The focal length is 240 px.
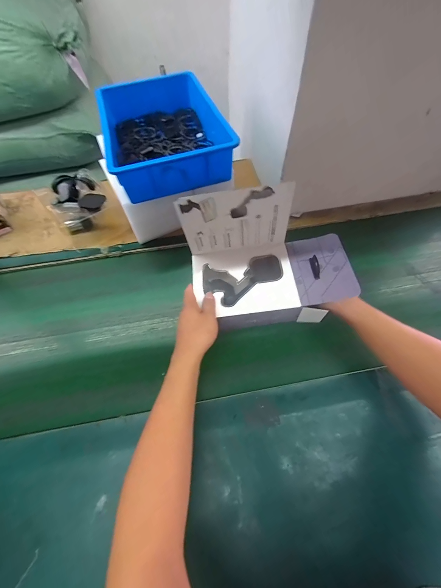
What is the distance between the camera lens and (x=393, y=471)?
0.387m

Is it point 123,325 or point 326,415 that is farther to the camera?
point 123,325

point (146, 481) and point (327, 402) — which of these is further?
point (327, 402)

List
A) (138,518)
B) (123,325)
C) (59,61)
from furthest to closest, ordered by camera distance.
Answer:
(59,61)
(123,325)
(138,518)

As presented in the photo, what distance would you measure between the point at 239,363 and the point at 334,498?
0.816ft

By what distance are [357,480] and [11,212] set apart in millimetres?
1094

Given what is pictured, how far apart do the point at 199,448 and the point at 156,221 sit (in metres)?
0.511

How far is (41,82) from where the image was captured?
1.054 metres

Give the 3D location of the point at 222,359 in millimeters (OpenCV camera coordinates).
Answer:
(4, 131, 480)

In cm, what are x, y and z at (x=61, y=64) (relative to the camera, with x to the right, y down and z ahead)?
(-70.6, -101.9, 106.6)

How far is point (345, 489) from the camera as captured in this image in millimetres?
371

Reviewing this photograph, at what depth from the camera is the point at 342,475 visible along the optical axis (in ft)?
1.251

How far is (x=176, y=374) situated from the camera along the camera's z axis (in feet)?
1.143

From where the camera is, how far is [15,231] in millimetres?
699

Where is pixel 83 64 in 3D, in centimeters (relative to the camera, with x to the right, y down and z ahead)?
(-68.9, -115.0, 120.3)

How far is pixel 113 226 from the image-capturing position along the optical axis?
2.346 ft

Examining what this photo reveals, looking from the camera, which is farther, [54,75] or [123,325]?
[54,75]

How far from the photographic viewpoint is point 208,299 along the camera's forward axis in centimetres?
45.0

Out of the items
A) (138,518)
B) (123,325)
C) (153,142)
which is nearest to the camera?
(138,518)

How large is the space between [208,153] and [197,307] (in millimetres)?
311

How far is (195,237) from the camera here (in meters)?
0.465

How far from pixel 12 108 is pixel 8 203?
0.687 meters

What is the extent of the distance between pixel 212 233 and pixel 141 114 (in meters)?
0.548
